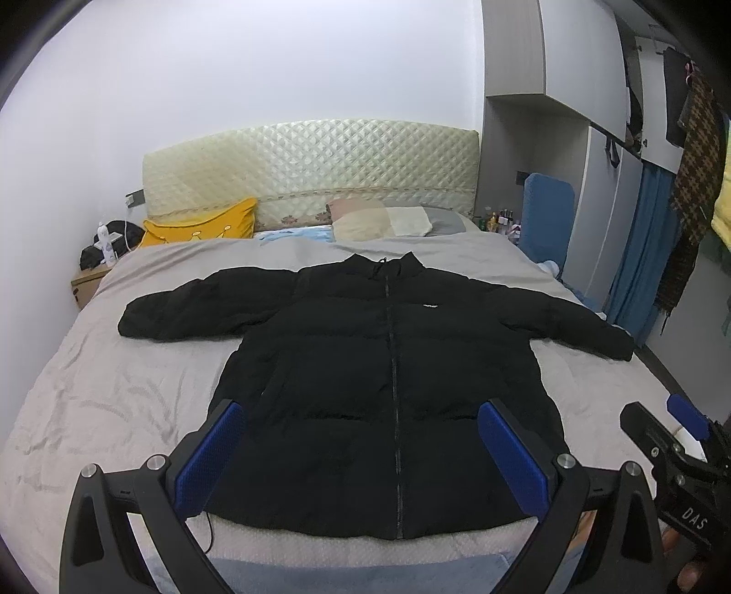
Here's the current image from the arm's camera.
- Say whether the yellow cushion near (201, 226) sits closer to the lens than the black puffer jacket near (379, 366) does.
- no
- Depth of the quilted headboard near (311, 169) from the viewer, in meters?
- Close to 1.134 meters.
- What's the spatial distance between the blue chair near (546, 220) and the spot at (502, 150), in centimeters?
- Around 51.0 centimeters, point to point.
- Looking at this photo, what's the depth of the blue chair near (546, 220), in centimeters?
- Somewhere near 99.2 centimeters.
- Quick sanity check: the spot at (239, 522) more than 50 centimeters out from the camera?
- no
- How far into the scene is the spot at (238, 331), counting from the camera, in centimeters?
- About 54.2 centimeters from the camera.
